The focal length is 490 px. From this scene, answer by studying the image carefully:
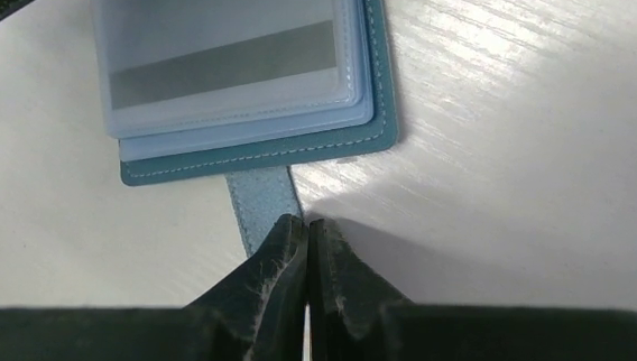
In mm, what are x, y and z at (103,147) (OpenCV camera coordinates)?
(-85, -13, 191)

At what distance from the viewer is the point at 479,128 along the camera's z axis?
0.131 metres

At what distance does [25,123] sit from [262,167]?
0.125 m

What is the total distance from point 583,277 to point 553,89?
49mm

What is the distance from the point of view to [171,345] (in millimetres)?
36

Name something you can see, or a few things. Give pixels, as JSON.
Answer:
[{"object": "pale clear sleeves", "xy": [228, 49]}]

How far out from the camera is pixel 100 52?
0.172 meters

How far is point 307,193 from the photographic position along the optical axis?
0.156 m

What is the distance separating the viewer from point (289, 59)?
0.140 m

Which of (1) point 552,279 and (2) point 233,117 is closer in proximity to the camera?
(1) point 552,279

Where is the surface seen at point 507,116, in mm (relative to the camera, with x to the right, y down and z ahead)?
(50, -17, 127)

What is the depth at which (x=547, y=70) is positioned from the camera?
0.122m

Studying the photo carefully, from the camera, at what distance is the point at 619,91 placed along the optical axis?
116 mm

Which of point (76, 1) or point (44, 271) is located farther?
point (44, 271)

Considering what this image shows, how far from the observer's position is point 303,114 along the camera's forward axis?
0.465 ft

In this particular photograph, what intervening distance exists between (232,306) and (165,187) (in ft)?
0.361

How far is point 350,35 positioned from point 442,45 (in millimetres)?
25

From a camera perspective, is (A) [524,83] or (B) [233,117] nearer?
(A) [524,83]
